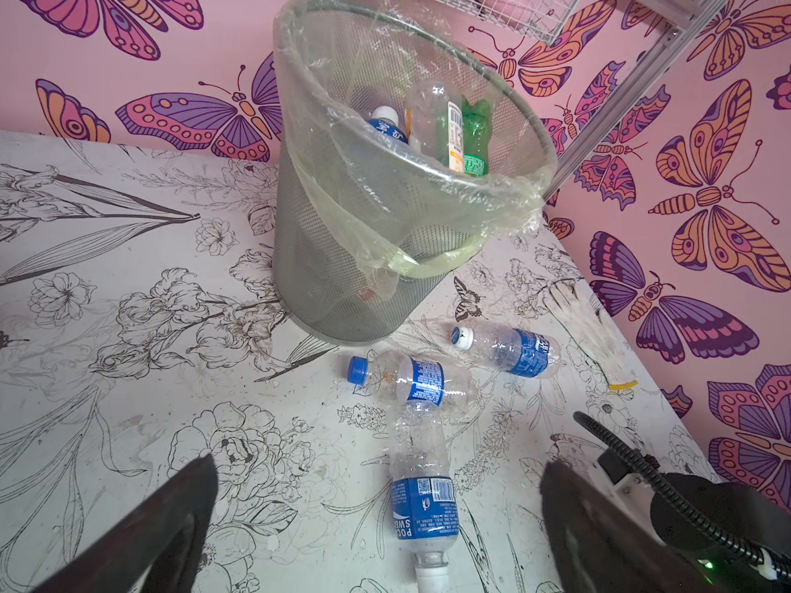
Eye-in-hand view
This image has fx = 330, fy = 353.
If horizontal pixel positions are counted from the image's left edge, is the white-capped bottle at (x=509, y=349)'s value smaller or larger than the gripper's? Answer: larger
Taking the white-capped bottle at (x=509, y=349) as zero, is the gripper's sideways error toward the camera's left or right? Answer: left
